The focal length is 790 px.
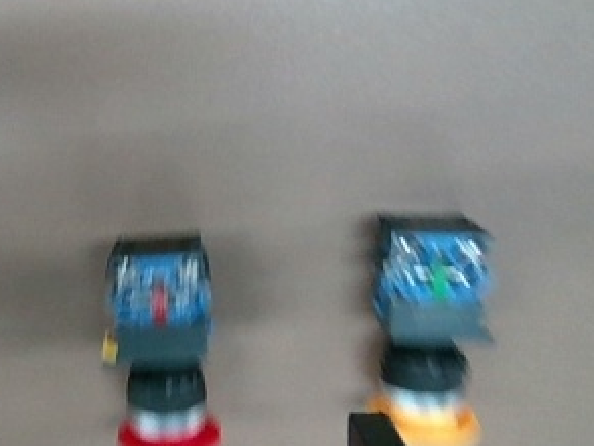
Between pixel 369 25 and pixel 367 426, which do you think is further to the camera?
pixel 369 25

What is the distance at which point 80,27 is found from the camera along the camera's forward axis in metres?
0.264

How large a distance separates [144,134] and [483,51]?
4.86 inches

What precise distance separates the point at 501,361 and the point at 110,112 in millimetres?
177

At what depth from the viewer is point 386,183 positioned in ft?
0.969

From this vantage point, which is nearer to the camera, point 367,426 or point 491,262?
point 367,426

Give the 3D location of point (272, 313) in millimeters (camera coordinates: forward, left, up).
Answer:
(305, 10, -34)

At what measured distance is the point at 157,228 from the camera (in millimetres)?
290

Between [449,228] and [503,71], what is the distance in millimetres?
59

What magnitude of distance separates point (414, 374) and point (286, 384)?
0.051 m

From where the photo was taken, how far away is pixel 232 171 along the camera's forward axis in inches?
11.28

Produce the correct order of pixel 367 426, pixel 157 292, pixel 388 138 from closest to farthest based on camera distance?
1. pixel 367 426
2. pixel 157 292
3. pixel 388 138

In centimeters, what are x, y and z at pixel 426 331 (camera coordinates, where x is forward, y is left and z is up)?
(28.3, -4.3, -3.6)

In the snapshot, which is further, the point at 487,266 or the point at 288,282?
the point at 288,282

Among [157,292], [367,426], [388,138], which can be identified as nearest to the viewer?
[367,426]

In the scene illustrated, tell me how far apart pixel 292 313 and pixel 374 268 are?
0.035m

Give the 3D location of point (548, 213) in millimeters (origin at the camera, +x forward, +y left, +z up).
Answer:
(307, -91, 4)

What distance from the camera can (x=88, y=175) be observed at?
0.918 feet

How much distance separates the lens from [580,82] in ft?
0.962

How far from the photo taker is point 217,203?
289 millimetres

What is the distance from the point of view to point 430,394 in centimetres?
29.2

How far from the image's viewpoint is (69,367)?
30.1cm

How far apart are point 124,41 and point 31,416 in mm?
152
